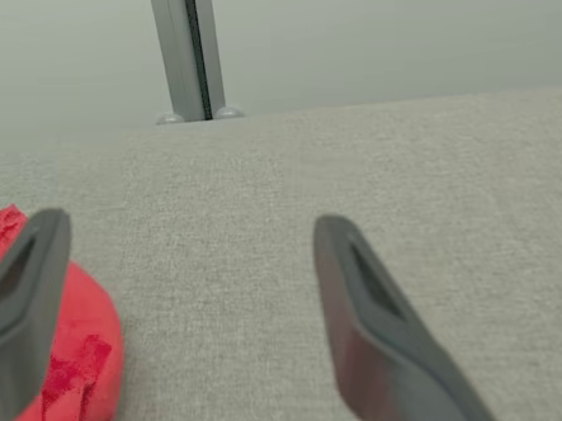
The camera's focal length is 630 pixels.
**From where the camera sits, does the surface at column 298, row 327 lie nearer than the surface at column 3, row 146? Return JSON.**
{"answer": true}

**Of the surface at column 524, row 393 and the surface at column 94, row 121, which lies nearer to the camera? Return JSON.**
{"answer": "surface at column 524, row 393"}

**What is the true 3D distance from the surface at column 524, row 393 to the surface at column 3, row 146 in cm? Roughly is fine. Return JSON.**
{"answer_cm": 36}

**What's the distance from my viewpoint to the surface at column 90, row 194 in cm? Roughly is fine. Return JSON.**
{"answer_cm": 34}

**What's the range from the camera to the surface at column 316, row 420 in cm? Roughly is fine. Return JSON.**
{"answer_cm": 21}

**How far apart, point to point, are the surface at column 90, row 194 and the surface at column 298, row 327 in cm? Roughly is fine. Return JSON.**
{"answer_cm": 16}

**From this vantage point, how far off is the surface at column 255, row 242 in cm? Roughly is fine. Return JSON.**
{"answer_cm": 28}

